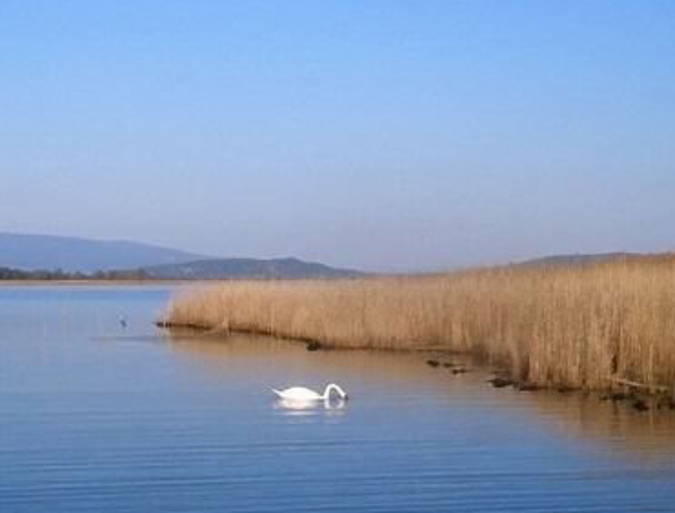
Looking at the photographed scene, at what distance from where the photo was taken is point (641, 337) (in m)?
14.5

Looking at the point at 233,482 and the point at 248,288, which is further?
the point at 248,288

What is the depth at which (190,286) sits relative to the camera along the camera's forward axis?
101 feet

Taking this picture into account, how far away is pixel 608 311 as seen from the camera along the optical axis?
1485cm

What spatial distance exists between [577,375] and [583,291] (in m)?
1.11

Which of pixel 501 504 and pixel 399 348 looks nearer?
pixel 501 504

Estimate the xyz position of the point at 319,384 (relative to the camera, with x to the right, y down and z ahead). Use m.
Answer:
(-0.20, 1.38, 16.66)

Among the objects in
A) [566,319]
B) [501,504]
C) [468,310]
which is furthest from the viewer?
[468,310]

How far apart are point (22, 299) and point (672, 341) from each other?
1806 inches

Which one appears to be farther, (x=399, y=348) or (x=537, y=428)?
(x=399, y=348)

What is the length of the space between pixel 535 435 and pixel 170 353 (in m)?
10.4

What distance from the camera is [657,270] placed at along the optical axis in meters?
15.5

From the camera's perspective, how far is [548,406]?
45.8ft

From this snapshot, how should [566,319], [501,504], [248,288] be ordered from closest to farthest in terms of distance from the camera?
[501,504] → [566,319] → [248,288]

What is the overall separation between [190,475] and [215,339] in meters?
14.9

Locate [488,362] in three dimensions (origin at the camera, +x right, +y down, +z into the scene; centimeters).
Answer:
(179, 127, 1845)

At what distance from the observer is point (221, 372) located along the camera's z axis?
1834 cm

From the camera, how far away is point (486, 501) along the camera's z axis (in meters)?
9.26

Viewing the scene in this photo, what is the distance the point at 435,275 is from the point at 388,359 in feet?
10.2

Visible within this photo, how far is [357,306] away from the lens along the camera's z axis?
2205 cm

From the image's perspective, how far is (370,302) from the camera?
21805 mm

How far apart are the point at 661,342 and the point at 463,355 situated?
5.70 m

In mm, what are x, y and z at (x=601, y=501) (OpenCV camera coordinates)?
(1562, 1451, 9243)
